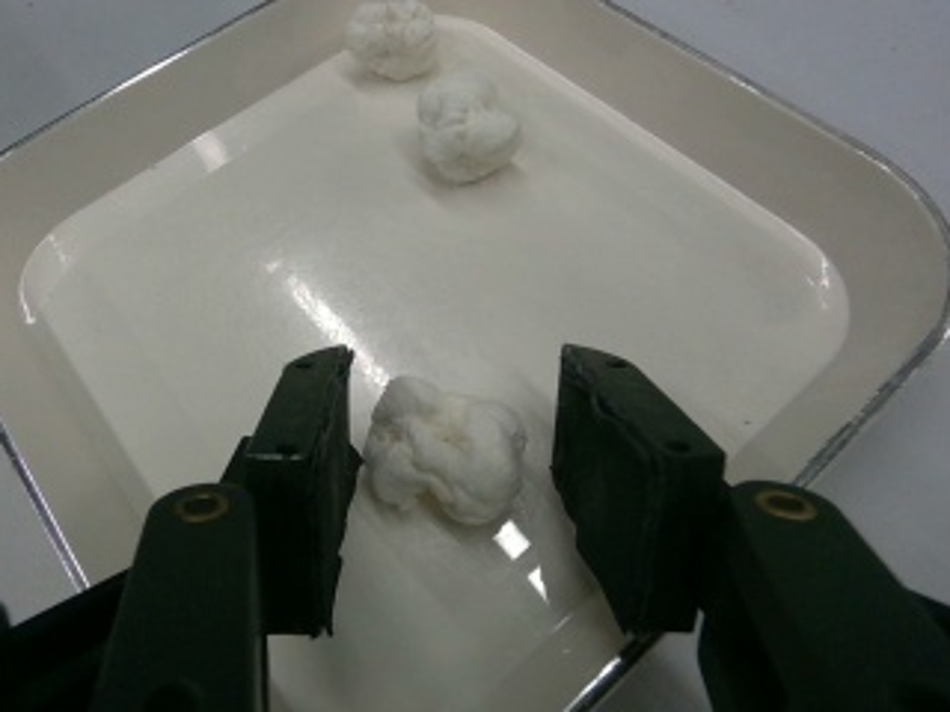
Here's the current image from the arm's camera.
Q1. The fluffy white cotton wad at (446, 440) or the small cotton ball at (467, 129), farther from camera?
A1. the small cotton ball

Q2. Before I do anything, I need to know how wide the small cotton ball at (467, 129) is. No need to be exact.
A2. 2 cm

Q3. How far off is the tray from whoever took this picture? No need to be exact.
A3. 14 cm

